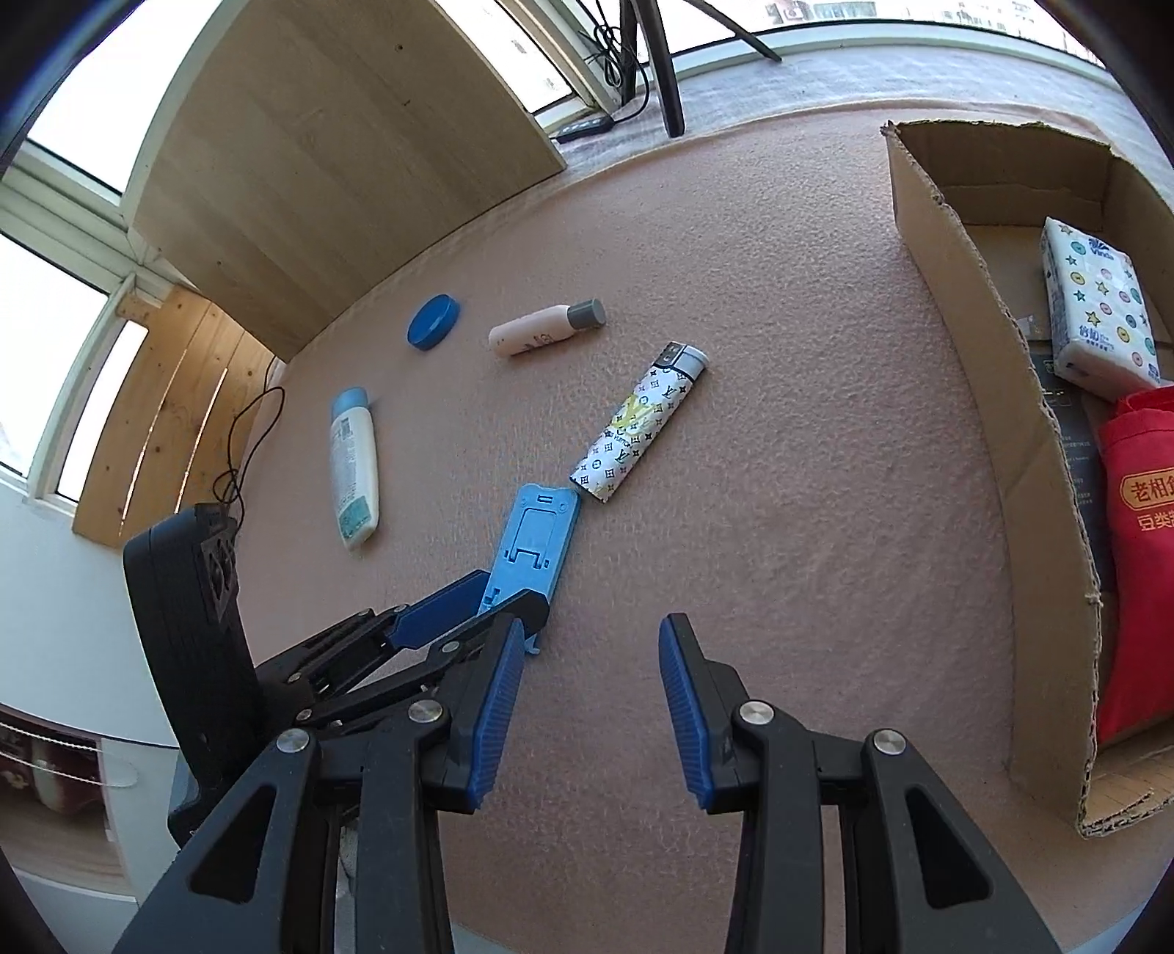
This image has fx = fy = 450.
Range to the wooden board at (x=389, y=160), in cm? Return JSON. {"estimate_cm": 32.1}
What distance separates the wooden board at (x=389, y=160) from the patterned lighter at (x=662, y=389), in cm? Return JSON. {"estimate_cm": 39.9}
What is the longest measurement of the patterned lighter, in cm? Return JSON. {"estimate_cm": 8.1}
